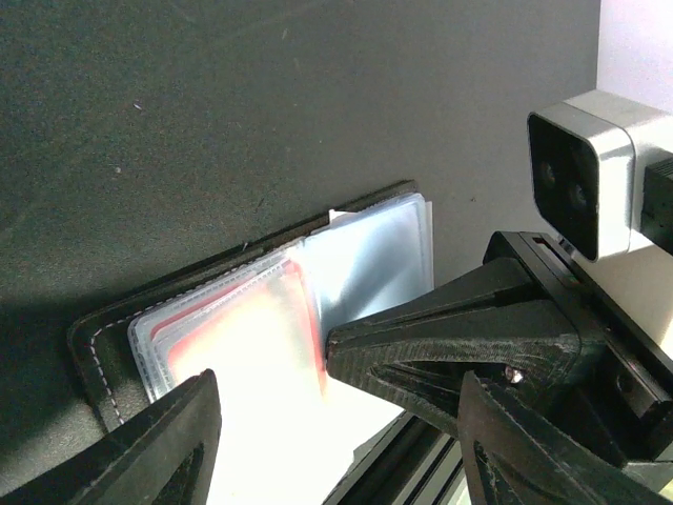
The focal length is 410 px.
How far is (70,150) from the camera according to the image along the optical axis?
9.1 centimetres

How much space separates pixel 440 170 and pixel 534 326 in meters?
0.11

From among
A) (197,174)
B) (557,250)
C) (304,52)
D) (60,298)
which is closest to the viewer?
(60,298)

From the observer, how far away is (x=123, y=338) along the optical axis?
0.331ft

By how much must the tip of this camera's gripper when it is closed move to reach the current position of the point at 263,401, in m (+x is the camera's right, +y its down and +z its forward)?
(-0.024, 0.013, 0.034)

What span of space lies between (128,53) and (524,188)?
31.2cm

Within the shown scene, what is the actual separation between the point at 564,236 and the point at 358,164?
80 mm

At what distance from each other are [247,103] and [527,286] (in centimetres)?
11.6

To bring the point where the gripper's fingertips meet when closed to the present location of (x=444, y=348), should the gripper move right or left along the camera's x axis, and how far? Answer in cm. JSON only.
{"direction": "right", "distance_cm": 3.5}

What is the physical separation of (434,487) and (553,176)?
0.689 feet

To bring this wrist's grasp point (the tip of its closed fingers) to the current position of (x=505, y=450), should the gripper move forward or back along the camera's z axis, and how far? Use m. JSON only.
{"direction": "back", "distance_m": 0.025}

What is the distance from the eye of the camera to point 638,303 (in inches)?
5.19

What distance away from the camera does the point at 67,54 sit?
8.8 centimetres

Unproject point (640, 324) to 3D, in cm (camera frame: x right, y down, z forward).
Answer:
(9.8, 2.2, 13.2)

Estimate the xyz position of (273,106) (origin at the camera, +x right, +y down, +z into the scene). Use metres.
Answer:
(-0.020, -0.048, 0.132)

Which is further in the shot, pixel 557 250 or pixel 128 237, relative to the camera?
pixel 557 250

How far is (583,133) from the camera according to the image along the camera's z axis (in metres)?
0.11

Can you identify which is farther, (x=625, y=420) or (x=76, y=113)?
(x=625, y=420)

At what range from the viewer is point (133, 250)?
0.339 feet

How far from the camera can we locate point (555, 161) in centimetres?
12.8

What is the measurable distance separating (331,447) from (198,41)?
14.4 centimetres

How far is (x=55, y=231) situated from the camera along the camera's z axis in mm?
90

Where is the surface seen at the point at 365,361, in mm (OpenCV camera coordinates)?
(10, 37, 146)

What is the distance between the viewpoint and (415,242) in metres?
0.19

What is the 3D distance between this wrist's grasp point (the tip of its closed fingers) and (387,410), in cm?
9.9

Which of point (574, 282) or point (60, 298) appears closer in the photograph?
point (60, 298)

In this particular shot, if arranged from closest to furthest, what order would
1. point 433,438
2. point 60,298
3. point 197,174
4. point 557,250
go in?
point 60,298
point 197,174
point 557,250
point 433,438
